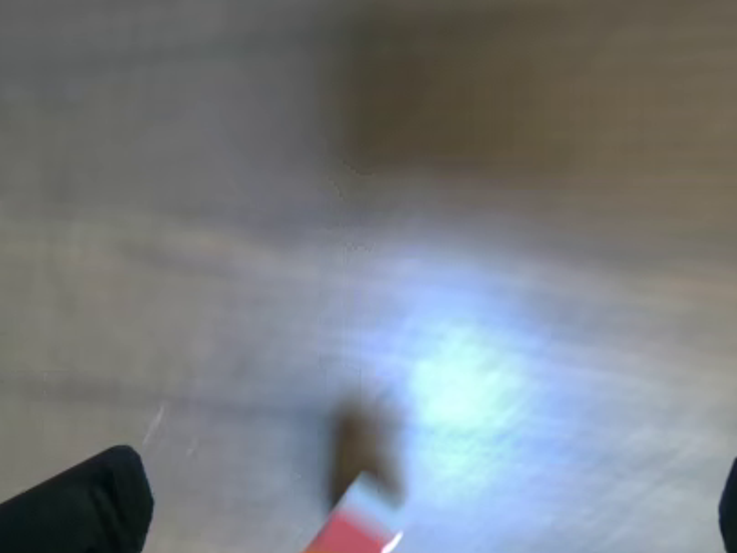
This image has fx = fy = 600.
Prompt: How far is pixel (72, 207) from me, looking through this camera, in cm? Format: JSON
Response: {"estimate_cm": 25.5}

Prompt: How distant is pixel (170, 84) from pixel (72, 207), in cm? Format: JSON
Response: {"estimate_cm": 6.5}

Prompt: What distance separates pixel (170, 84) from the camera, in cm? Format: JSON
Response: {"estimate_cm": 23.9}

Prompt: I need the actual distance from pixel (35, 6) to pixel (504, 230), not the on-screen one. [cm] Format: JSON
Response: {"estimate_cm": 19.7}

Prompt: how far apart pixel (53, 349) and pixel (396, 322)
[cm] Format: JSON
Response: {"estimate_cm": 14.9}

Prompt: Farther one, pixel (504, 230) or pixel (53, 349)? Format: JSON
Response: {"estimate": "pixel (53, 349)"}

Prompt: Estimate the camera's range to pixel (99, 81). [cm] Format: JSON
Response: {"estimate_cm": 24.4}

